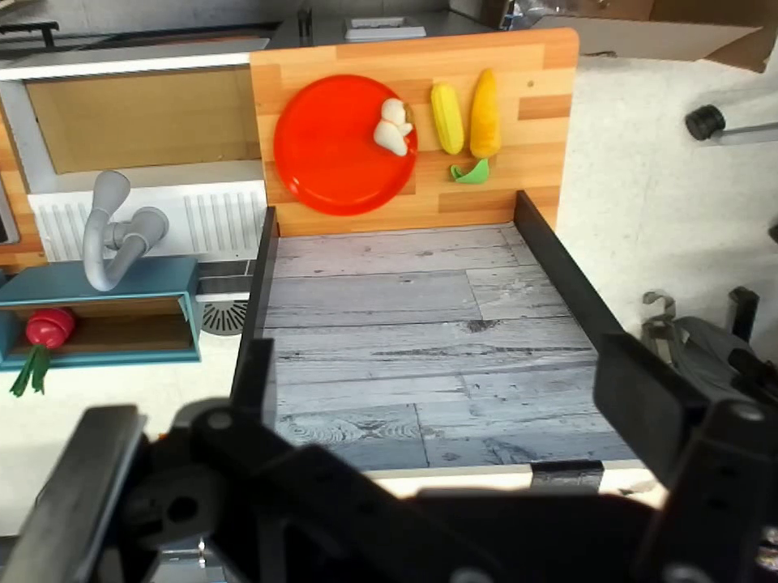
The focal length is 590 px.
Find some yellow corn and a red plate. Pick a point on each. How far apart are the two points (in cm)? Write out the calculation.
Yellow corn: pixel (484, 106), depth ~ 70.7 cm
Red plate: pixel (343, 175), depth ~ 76.0 cm
Offset across the image ~ 18.2 cm
Depth offset = 76.0 - 70.7 = 5.3 cm
Total distance = sqrt(offset across the image**2 + depth offset**2) = sqrt(18.2**2 + 5.3**2) = 19.0 cm
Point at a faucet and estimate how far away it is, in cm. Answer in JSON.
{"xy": [130, 237], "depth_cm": 72.2}
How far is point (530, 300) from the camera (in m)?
0.635
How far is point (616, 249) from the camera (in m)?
1.397
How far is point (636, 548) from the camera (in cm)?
8.1
